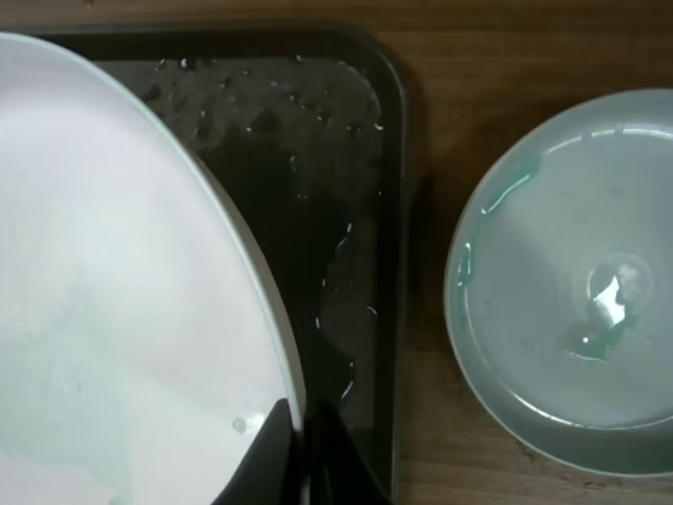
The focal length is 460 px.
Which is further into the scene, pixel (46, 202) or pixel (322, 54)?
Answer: pixel (322, 54)
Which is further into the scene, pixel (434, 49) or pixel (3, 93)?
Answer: pixel (434, 49)
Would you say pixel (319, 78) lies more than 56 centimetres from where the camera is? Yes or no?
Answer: no
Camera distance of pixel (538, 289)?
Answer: 25.3 centimetres
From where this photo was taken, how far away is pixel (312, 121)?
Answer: 24.9 centimetres
